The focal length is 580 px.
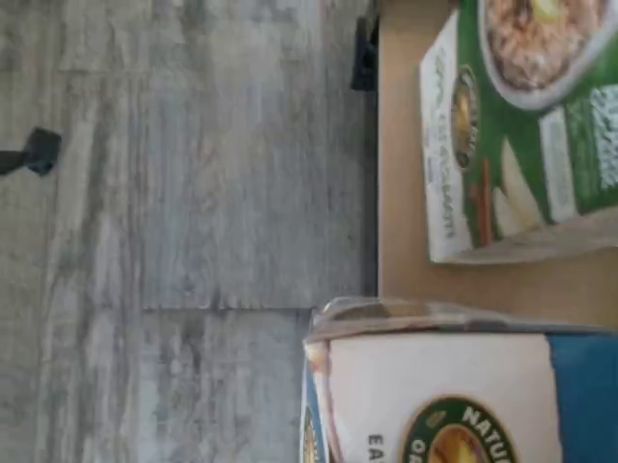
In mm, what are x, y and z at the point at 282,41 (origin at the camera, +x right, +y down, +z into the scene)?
(-27, -156, 455)

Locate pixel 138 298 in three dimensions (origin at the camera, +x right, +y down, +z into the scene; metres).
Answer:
(-0.128, 0.041, 0.420)

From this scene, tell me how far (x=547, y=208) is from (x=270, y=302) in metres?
0.253

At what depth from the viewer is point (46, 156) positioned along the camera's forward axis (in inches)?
16.93

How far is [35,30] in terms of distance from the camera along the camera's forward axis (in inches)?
17.50

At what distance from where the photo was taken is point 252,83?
0.449 metres

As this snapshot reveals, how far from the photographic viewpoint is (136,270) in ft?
1.386

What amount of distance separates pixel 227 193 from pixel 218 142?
0.040 meters

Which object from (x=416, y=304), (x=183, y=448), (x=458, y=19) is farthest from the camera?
(x=183, y=448)

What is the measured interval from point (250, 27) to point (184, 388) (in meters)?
0.277

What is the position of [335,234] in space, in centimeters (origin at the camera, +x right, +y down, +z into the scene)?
(1.4, -0.5, 43.6)

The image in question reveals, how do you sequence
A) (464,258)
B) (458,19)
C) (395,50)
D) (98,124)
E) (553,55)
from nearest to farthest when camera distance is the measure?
(553,55), (458,19), (464,258), (395,50), (98,124)

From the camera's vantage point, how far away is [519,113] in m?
0.225

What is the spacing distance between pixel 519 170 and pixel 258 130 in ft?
0.838

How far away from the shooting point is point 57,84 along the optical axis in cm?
43.9

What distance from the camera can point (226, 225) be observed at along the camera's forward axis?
432mm

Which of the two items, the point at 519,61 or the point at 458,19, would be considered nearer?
the point at 519,61

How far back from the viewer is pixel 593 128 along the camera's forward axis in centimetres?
17.8

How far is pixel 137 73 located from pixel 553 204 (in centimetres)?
34.4

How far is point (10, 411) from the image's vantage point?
0.404 meters

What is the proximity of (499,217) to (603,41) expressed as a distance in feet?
0.297

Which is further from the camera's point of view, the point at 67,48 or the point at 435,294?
the point at 67,48
